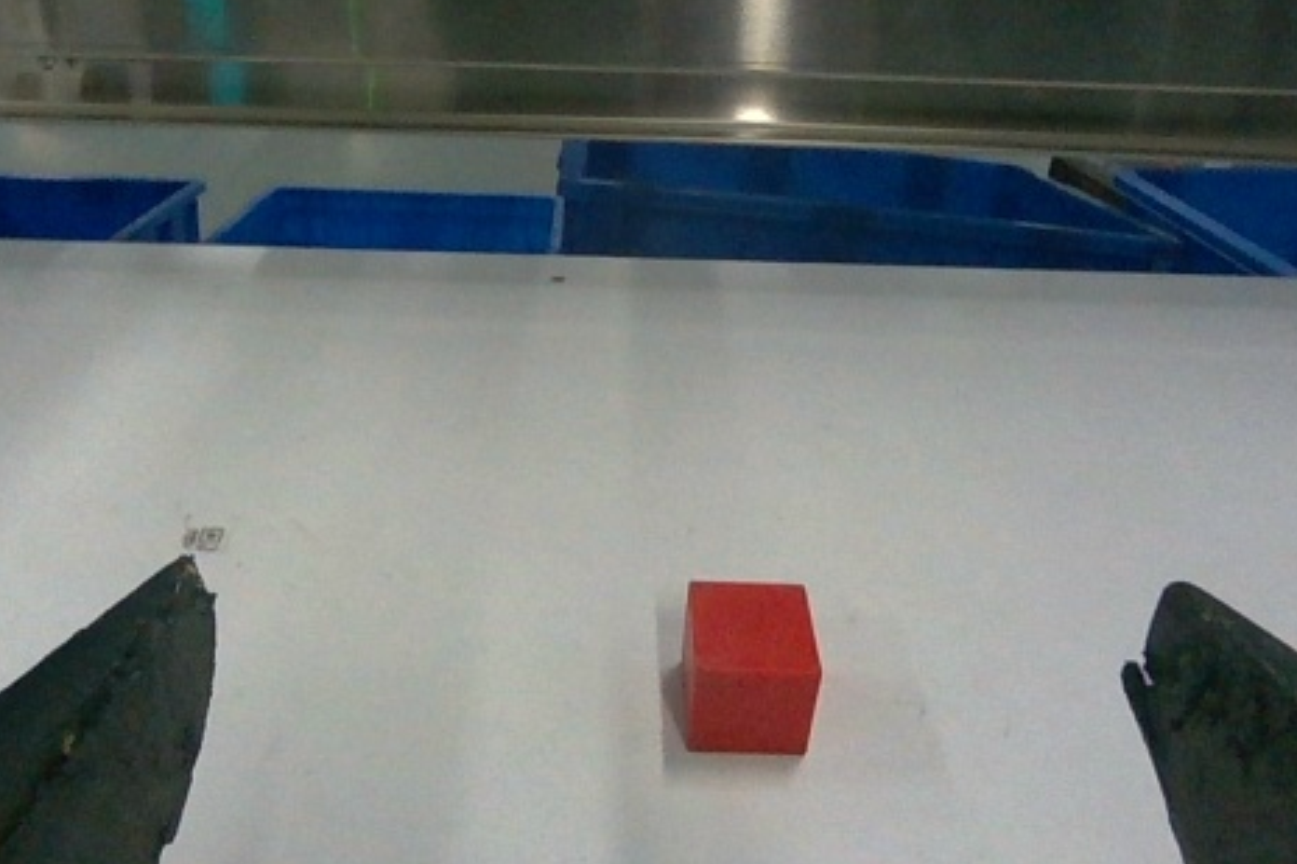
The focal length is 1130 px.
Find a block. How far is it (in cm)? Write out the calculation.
Pixel: (753, 664)
Opposite edges: (750, 582), (750, 753)
Apparent size = 753 - 582 = 171 px
Physical size ≈ 4.9 cm
Depth = focal length * physical size / apparent size = 1130 * 4.9 / 171 = 32.4 cm
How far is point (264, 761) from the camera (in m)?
0.33
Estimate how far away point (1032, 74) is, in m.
0.53
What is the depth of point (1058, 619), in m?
0.38
